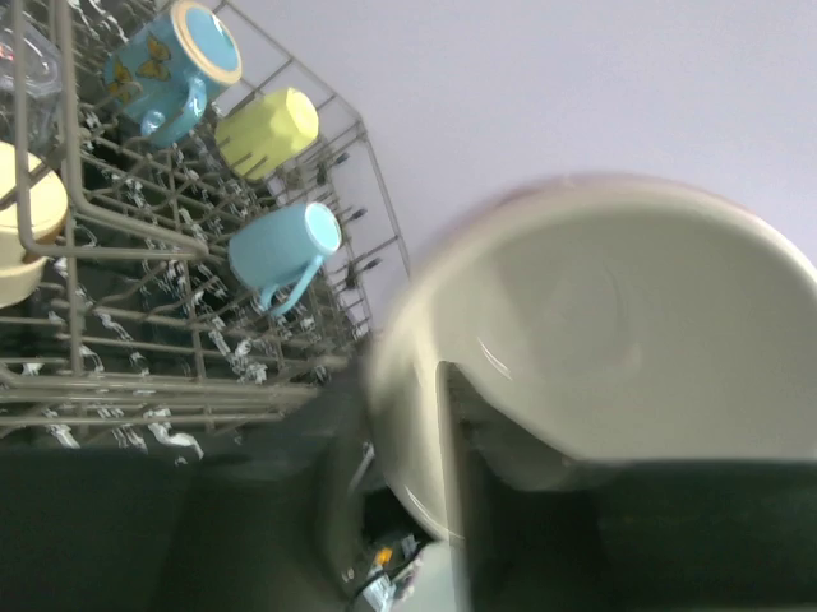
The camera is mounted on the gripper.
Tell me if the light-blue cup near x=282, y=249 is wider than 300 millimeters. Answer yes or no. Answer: No
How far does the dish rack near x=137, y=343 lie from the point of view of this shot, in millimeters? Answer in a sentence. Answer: The camera sees the dish rack near x=137, y=343 at a depth of 451 millimeters.
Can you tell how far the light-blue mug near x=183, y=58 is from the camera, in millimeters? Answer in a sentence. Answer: The light-blue mug near x=183, y=58 sits 463 millimeters from the camera.
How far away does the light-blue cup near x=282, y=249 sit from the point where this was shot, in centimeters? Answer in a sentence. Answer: The z-distance from the camera to the light-blue cup near x=282, y=249 is 53.1 centimeters.
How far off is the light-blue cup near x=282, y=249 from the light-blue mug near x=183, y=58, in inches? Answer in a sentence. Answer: A string stretched from the light-blue mug near x=183, y=58 to the light-blue cup near x=282, y=249 would measure 7.9 inches.
